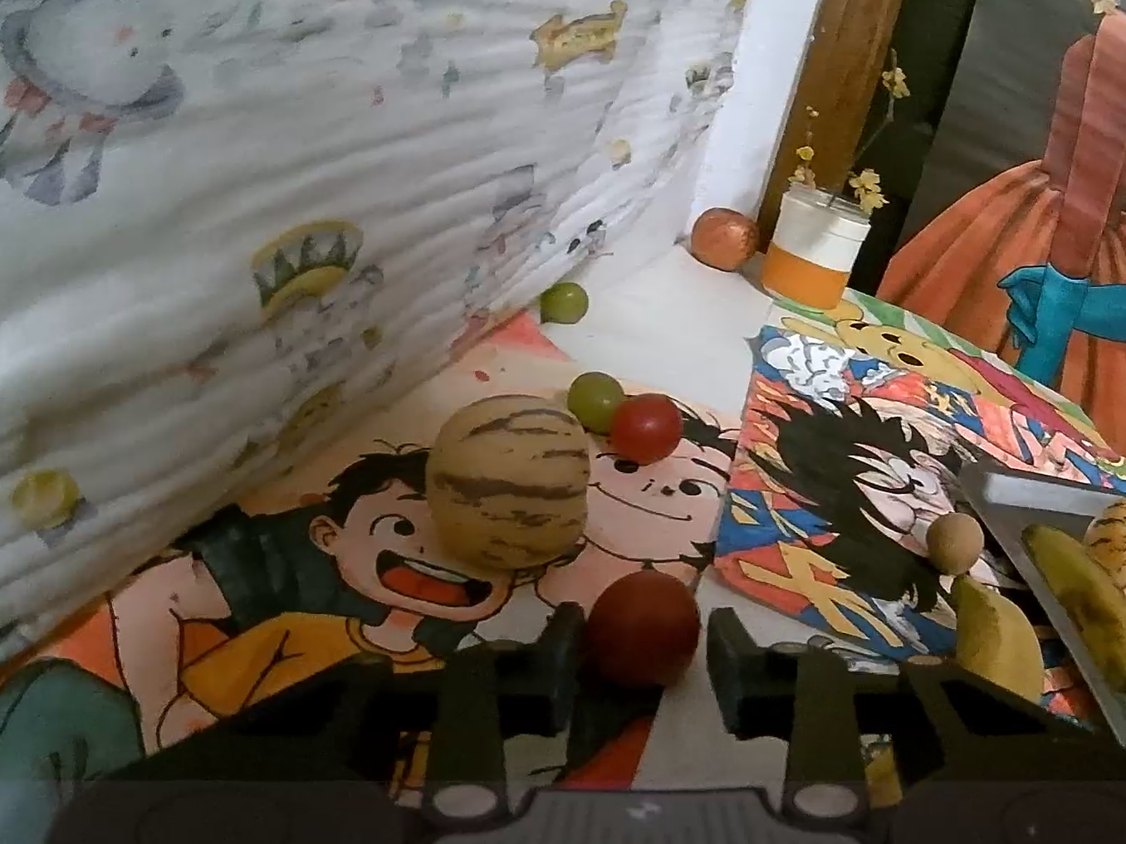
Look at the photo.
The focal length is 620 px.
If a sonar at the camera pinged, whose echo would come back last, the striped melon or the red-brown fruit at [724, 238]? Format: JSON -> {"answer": "the red-brown fruit"}
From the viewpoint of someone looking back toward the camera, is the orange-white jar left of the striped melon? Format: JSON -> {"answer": "yes"}
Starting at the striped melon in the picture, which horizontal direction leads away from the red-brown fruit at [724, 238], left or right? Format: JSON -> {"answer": "left"}
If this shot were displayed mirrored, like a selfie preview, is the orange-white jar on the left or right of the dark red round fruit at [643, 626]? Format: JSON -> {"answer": "left"}
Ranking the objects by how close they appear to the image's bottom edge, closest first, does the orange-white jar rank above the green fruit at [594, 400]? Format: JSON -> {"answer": "no"}
